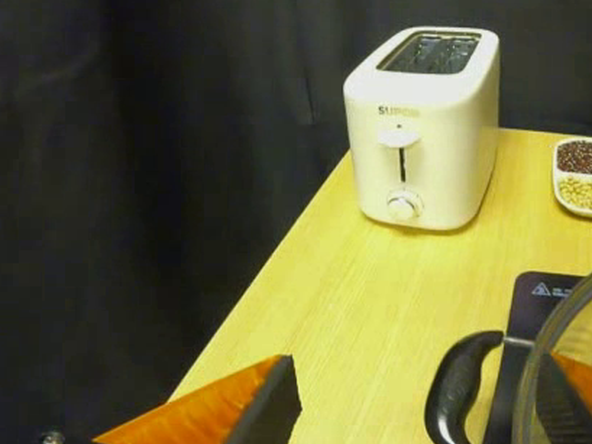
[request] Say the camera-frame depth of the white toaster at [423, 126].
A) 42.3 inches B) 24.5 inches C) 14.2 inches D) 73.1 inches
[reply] C)
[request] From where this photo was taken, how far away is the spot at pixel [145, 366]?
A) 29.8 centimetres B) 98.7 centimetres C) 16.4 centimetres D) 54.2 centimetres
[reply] D)
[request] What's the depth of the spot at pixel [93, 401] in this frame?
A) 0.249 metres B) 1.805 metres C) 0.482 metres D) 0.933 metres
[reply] C)
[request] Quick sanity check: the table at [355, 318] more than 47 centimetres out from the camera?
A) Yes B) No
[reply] B)
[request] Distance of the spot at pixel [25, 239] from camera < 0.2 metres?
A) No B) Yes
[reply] A)
